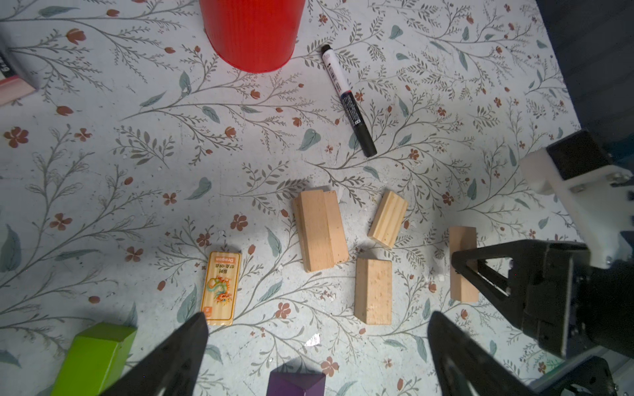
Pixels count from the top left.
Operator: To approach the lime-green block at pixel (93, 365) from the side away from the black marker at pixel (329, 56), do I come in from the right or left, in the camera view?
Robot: Left.
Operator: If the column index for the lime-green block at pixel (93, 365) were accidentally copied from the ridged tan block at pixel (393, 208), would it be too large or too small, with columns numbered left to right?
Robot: Too large.
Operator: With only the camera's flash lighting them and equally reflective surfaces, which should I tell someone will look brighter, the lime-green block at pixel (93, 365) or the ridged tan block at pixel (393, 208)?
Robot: The lime-green block.
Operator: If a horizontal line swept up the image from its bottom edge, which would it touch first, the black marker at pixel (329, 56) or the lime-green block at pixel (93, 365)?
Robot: The lime-green block.
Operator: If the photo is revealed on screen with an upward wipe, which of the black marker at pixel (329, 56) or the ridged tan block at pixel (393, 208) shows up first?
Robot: The ridged tan block.
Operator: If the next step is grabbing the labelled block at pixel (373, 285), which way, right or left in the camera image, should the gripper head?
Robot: Right.
